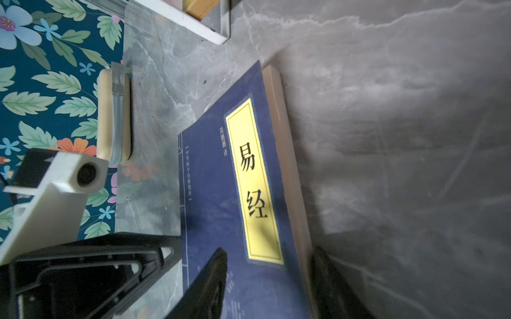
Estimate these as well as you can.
- Is the claw currently positioned right of the navy book? Write 1 for yes and 0 for no.
- 1
- Toward the navy book @ (235, 216), how far does the yellow label @ (261, 233) need to go in each camera direction: left/right, up/down, forward/back? Answer in meters.
- 0.018 m to the left; 0.003 m up; 0.017 m forward
